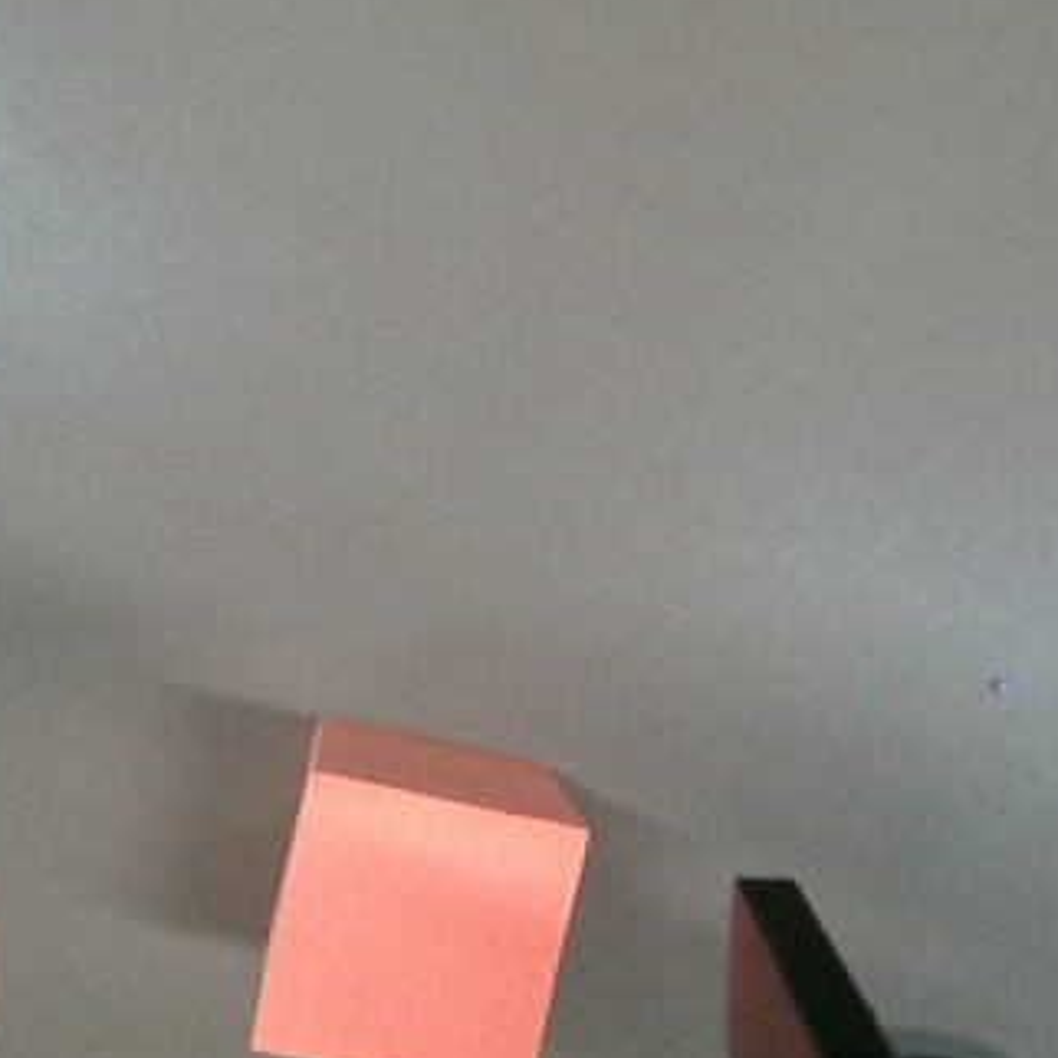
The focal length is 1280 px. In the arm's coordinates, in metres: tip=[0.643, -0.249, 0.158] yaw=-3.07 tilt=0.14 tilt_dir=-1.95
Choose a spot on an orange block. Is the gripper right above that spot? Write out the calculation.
Orange block: at (438, 855)
Going straight down, the gripper lands at: (360, 777)
Error right in the image ≈ 0.016 m
Error up in the image ≈ -0.016 m
Image right, in the arm's axes = (cos(yaw), sin(yaw)) = (cos(-3.07), sin(-3.07)) = (-0.997, -0.072)
Image up, in the arm's axes = (-sin(yaw), cos(yaw)) = (0.072, -0.997)
Move = error right * image right + error up * image up = 0.016 * (-0.997, -0.072) + (-0.016) * (0.072, -0.997) = (-0.017, 0.015) m
Target = tip + move = (0.643, -0.249) + (-0.017, 0.015) = (0.626, -0.234) m
Distance to move = sqrt((-0.017)^2 + 0.015^2) = 0.023 m
Lined up (within 0.02 m)? 0.023 >= 0.02, so no
